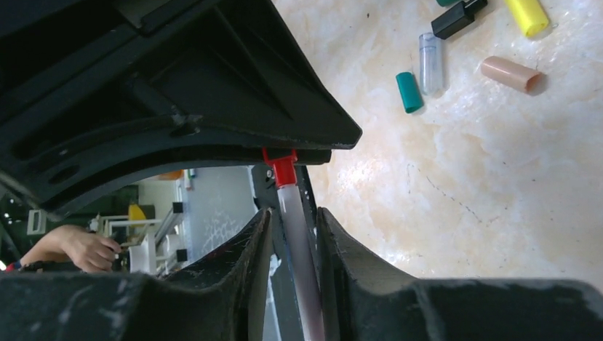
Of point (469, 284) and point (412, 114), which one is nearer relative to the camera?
point (469, 284)

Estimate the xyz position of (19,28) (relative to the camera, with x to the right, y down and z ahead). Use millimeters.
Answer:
(-64, -32, 71)

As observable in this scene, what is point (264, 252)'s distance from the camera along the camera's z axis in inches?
4.33

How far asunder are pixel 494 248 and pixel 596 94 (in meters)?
0.097

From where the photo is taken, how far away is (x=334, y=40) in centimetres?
32.5

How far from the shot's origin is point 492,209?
0.194 metres

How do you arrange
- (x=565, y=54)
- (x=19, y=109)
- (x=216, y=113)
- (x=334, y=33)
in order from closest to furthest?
1. (x=19, y=109)
2. (x=216, y=113)
3. (x=565, y=54)
4. (x=334, y=33)

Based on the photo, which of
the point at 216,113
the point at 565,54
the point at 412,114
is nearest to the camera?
the point at 216,113

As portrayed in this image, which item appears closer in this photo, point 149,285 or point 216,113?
point 149,285

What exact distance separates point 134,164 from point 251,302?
0.069m

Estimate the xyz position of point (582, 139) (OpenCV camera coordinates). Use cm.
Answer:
(14.4, -1.6, 15.8)

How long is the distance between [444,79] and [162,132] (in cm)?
20.1

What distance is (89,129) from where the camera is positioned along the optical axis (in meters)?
0.088

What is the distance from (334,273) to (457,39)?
20.4 cm

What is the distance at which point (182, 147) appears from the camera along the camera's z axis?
127 millimetres

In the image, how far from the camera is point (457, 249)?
8.33 inches

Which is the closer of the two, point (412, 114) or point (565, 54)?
point (565, 54)

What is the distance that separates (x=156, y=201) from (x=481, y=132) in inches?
190.12

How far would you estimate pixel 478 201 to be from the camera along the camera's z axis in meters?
0.201

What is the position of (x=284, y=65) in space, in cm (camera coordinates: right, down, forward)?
(-0.7, -4.3, 13.0)

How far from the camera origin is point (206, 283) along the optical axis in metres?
0.063

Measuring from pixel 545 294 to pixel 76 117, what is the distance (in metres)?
0.098

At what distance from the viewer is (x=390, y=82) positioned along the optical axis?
0.262 meters
